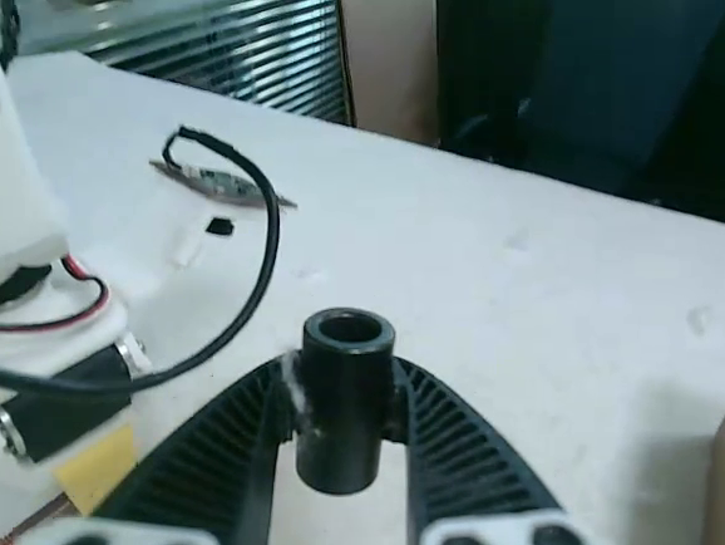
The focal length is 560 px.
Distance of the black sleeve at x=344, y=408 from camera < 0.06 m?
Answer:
No.
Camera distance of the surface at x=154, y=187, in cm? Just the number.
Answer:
42.3
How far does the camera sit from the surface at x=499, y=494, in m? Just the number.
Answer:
0.087
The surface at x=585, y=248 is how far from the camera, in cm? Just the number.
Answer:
36.9
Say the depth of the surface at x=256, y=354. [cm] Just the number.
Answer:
28.8
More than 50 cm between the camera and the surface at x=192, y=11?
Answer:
Yes.
